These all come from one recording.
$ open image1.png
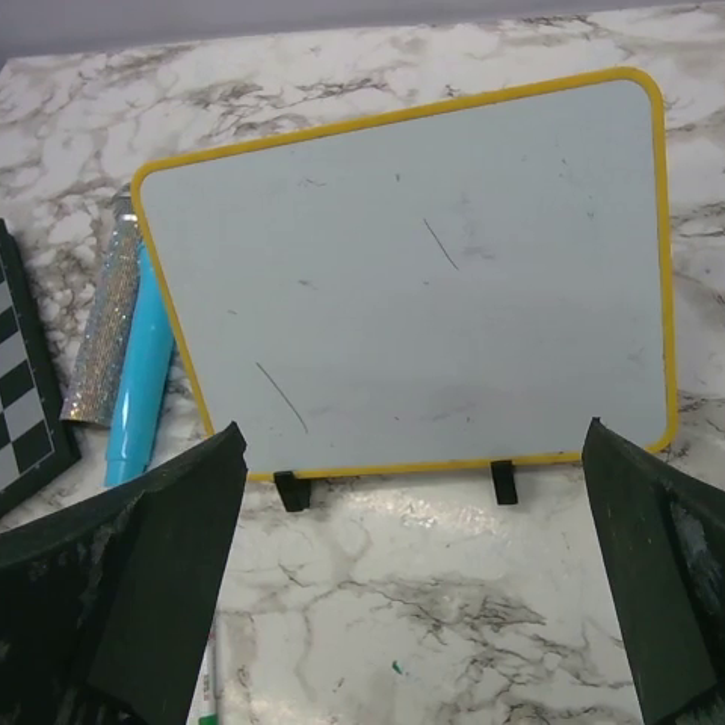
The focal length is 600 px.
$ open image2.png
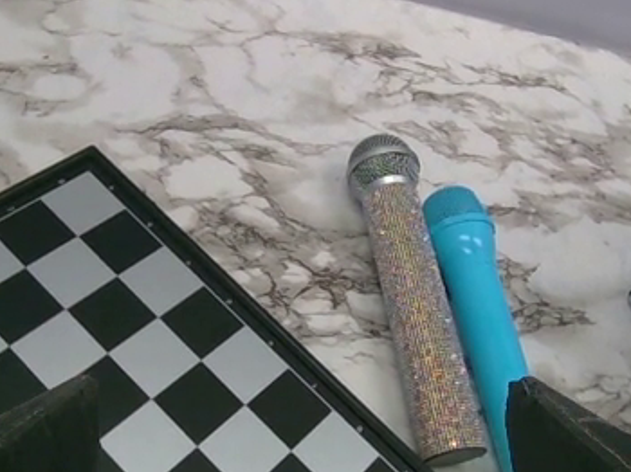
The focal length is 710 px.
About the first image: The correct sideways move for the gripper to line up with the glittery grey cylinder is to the left.
